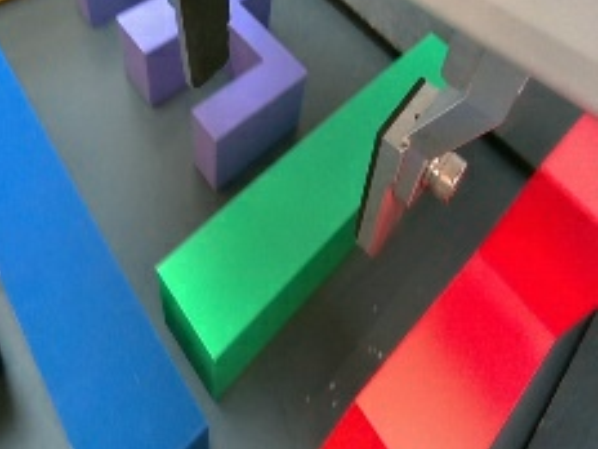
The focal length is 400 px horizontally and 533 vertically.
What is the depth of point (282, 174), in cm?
18.5
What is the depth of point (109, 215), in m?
0.209
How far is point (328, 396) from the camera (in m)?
0.179
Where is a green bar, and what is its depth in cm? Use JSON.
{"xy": [238, 277], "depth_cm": 15.9}
